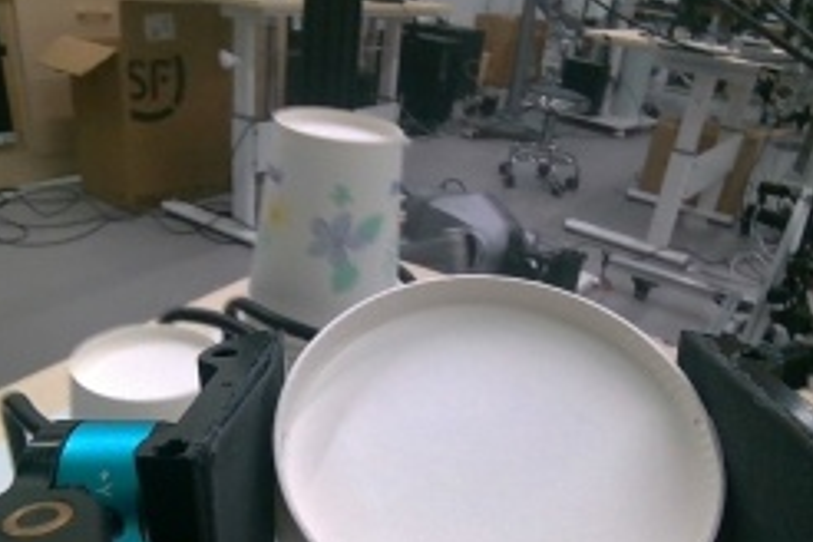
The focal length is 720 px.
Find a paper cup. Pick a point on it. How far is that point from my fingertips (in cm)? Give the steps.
Where the fingertips would meet: at (482, 416), depth ≈ 11.2 cm
Paper cup: at (500, 464), depth ≈ 9.1 cm
Ahead = object depth - fingertip depth = 9.1 - 11.2 = -2.1 cm
Right of the fingertips ≈ 0.0 cm
Down from the fingertips ≈ 0.5 cm
Total distance = √(ahead² + right² + down²) = √((-2.1)² + 0.0² + 0.5²) = 2.2 cm
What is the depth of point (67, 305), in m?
1.851
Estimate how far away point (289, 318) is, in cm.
28.6
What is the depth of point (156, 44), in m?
2.236
